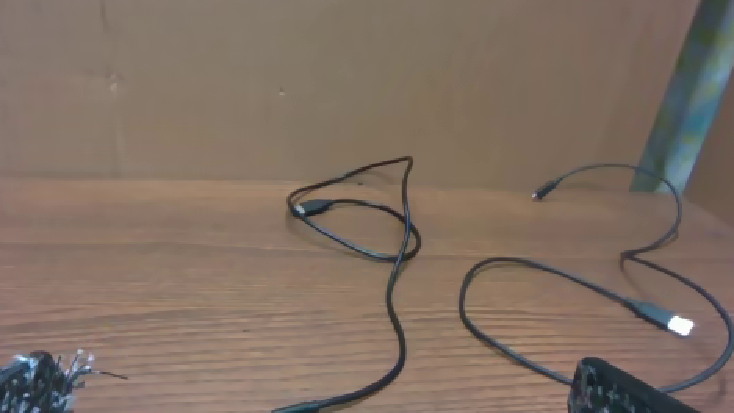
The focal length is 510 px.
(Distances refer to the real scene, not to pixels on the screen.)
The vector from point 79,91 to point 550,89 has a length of 21.7 inches.
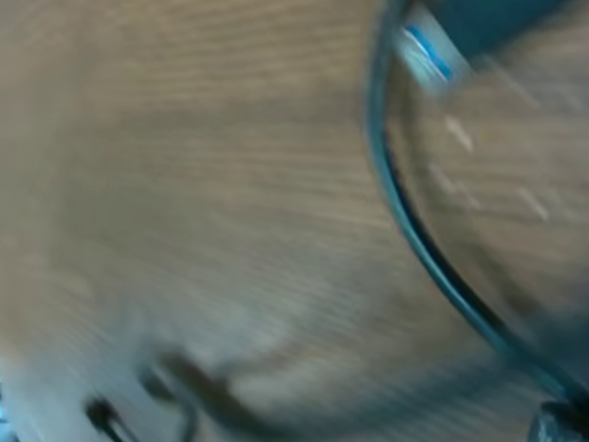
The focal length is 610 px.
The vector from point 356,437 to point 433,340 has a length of 1.8 inches.
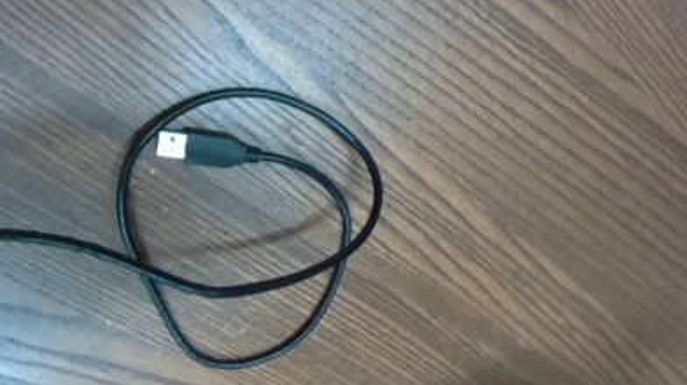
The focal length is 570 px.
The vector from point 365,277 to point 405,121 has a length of 3.5 inches.
